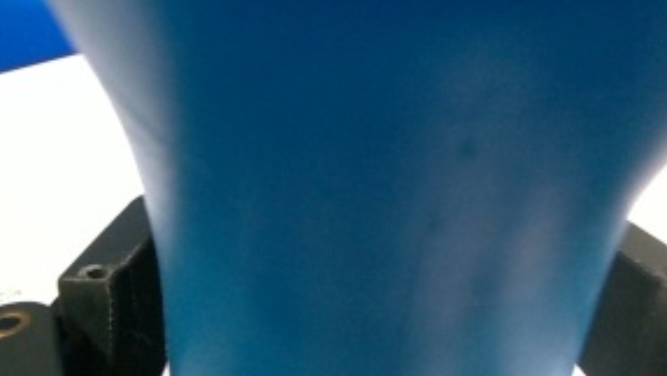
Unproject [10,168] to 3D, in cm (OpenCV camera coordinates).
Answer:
(-15.4, -0.9, 23.3)

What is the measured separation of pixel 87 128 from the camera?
263mm

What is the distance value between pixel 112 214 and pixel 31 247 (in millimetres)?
33

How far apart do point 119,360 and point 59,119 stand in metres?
0.24

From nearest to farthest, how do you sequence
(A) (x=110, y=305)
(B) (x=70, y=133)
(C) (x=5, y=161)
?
(A) (x=110, y=305)
(C) (x=5, y=161)
(B) (x=70, y=133)

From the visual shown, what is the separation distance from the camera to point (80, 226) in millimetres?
203

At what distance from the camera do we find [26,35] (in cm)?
31.1

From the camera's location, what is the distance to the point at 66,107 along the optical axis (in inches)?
11.02

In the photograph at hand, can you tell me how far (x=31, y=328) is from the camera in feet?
0.20

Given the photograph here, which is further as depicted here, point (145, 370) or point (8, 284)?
point (8, 284)

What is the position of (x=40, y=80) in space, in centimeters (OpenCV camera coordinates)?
(-18.3, -6.8, 30.7)

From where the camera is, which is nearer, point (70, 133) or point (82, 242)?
point (82, 242)

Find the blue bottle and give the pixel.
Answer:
(377,198)

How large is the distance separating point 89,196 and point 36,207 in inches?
0.87

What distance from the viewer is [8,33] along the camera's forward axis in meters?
0.30

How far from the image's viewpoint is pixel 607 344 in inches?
3.11

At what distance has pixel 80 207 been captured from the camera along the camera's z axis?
21.3 centimetres

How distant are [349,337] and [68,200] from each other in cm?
20.0
